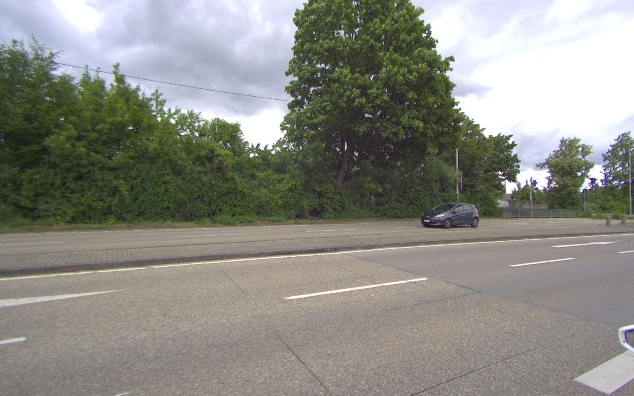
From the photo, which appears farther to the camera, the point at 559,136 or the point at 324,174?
the point at 559,136

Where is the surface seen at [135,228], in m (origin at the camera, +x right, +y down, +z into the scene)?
(-8.00, 1.17, 14.13)

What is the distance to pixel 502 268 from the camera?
729 cm

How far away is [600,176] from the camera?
51.3m

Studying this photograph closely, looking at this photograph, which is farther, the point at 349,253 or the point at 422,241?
the point at 422,241

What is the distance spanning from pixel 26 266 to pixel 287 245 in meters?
5.49

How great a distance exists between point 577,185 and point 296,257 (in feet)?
162

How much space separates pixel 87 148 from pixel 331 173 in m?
15.2

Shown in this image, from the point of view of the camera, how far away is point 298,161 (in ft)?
67.1

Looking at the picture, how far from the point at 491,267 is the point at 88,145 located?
55.8 ft

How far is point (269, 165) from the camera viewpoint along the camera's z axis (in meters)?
21.9

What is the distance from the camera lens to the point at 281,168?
2101cm

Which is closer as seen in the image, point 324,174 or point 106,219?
point 106,219

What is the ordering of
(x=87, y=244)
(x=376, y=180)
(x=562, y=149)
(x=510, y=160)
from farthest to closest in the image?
(x=562, y=149) > (x=510, y=160) > (x=376, y=180) > (x=87, y=244)

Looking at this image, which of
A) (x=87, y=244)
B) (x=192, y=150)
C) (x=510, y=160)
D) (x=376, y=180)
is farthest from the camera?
(x=510, y=160)

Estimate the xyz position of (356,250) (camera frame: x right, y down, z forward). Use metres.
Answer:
(1.06, 1.39, 9.35)

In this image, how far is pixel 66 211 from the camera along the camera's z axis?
1433cm

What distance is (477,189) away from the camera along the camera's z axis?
30.4 meters

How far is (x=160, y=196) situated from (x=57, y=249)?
8.64 metres

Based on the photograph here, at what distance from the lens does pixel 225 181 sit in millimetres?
17742

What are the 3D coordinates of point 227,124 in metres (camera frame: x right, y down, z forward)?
(-5.38, -4.24, 18.95)

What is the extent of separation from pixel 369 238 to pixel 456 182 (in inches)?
835

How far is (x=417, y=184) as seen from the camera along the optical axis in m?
30.5
